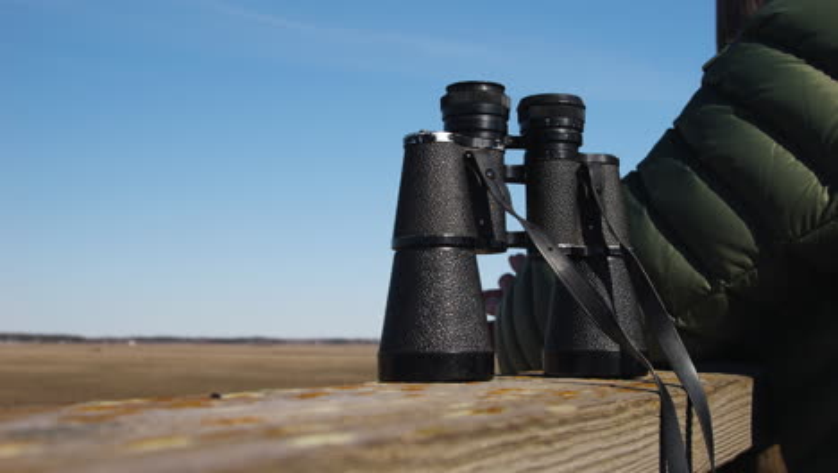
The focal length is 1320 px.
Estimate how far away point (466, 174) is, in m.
0.754
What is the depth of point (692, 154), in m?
0.908
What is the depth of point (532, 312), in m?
1.030
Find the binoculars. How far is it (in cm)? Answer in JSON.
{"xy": [478, 226], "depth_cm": 76.4}
